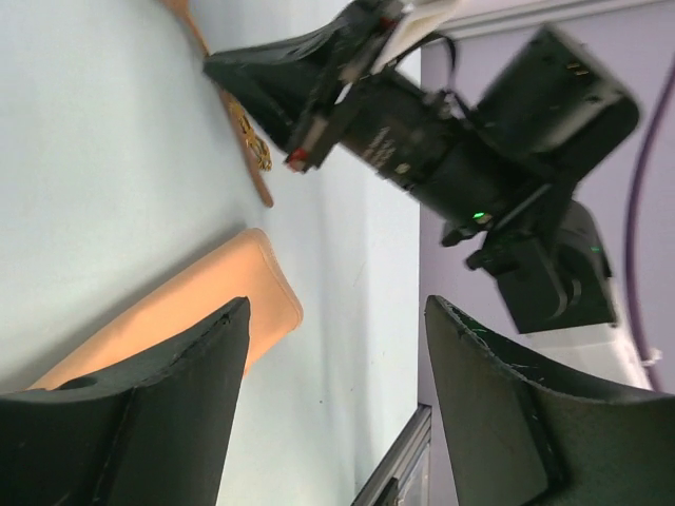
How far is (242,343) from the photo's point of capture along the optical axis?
0.453 feet

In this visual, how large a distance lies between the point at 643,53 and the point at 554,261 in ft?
1.926

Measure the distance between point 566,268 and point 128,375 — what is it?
0.232 meters

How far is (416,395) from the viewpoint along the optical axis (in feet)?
2.569

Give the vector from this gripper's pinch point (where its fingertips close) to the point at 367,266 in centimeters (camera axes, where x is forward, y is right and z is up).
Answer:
(40.0, 3.7, 0.5)

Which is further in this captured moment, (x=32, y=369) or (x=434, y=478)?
(x=434, y=478)

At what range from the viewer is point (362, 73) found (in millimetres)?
210

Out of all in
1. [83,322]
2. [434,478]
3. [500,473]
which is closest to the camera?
[500,473]

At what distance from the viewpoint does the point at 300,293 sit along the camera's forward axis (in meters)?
0.411

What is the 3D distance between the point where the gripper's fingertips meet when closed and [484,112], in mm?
142

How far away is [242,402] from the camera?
0.344m

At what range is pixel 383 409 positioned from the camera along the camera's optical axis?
63.4 cm

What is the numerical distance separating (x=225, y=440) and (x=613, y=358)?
24.3 cm

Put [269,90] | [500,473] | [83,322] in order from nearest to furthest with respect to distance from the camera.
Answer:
[500,473]
[83,322]
[269,90]

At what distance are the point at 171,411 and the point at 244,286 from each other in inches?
9.17

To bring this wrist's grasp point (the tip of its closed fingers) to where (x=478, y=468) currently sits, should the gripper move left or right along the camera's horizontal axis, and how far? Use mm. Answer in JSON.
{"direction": "right", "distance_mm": 33}

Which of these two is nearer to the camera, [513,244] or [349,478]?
[513,244]

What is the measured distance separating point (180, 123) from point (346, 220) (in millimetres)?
248

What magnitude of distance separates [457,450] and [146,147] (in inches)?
9.46

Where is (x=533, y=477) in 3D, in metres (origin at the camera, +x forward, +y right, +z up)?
(0.069, 0.033, -0.038)

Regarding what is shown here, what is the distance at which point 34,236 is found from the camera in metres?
0.201

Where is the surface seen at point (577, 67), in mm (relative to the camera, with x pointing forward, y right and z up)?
(188, 109, 87)

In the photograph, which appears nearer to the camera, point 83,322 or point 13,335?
point 13,335

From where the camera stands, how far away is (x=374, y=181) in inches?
21.90

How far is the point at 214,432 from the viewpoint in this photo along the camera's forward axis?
108 millimetres

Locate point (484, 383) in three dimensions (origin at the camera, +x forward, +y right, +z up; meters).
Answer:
(0.089, 0.031, -0.028)

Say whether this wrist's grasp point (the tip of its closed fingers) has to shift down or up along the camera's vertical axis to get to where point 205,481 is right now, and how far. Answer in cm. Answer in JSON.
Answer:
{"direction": "down", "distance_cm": 3.8}
